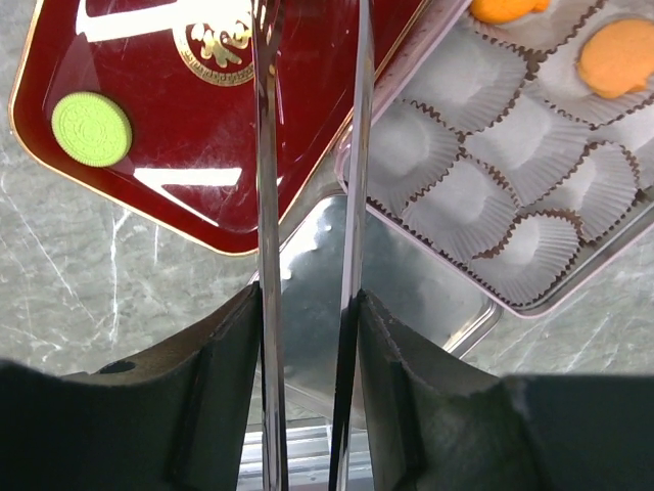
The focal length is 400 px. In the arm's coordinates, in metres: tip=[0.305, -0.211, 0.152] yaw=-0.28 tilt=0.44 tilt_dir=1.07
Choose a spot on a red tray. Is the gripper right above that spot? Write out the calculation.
Red tray: pixel (133, 51)
Where the gripper would land: (299, 189)
Error right in the picture ≈ -0.095 m
Error up in the picture ≈ 0.083 m
Picture right, in the arm's axes = (cos(yaw), sin(yaw)) = (cos(-0.28), sin(-0.28)) = (0.961, -0.276)
Picture up, in the arm's axes = (-sin(yaw), cos(yaw)) = (0.276, 0.961)
Move = error right × picture right + error up × picture up = -0.095 × (0.961, -0.276) + 0.083 × (0.276, 0.961) = (-0.068, 0.106) m
Goal = tip + move = (0.305, -0.211) + (-0.068, 0.106) = (0.237, -0.105) m
Length of the move = √((-0.068)² + 0.106²) = 0.126 m
Lined up (within 0.02 m)? 0.126 ≥ 0.02, so no
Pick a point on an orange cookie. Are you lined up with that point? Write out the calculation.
Orange cookie: pixel (616, 60)
Where the gripper would land: (299, 189)
Error right in the picture ≈ 0.182 m
Error up in the picture ≈ 0.079 m
Picture right, in the arm's axes = (cos(yaw), sin(yaw)) = (cos(-0.28), sin(-0.28)) = (0.961, -0.276)
Picture up, in the arm's axes = (-sin(yaw), cos(yaw)) = (0.276, 0.961)
Move = error right × picture right + error up × picture up = 0.182 × (0.961, -0.276) + 0.079 × (0.276, 0.961) = (0.197, 0.026) m
Goal = tip + move = (0.305, -0.211) + (0.197, 0.026) = (0.502, -0.185) m
Length of the move = √(0.197² + 0.026²) = 0.199 m
Lined up (within 0.02 m)? 0.199 ≥ 0.02, so no
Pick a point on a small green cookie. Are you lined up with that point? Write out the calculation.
Small green cookie: pixel (92, 128)
Where the gripper would land: (299, 189)
Error right in the picture ≈ -0.125 m
Error up in the picture ≈ 0.042 m
Picture right, in the arm's axes = (cos(yaw), sin(yaw)) = (cos(-0.28), sin(-0.28)) = (0.961, -0.276)
Picture up, in the arm's axes = (-sin(yaw), cos(yaw)) = (0.276, 0.961)
Move = error right × picture right + error up × picture up = -0.125 × (0.961, -0.276) + 0.042 × (0.276, 0.961) = (-0.109, 0.075) m
Goal = tip + move = (0.305, -0.211) + (-0.109, 0.075) = (0.196, -0.136) m
Length of the move = √((-0.109)² + 0.075²) = 0.132 m
Lined up (within 0.02 m)? 0.132 ≥ 0.02, so no
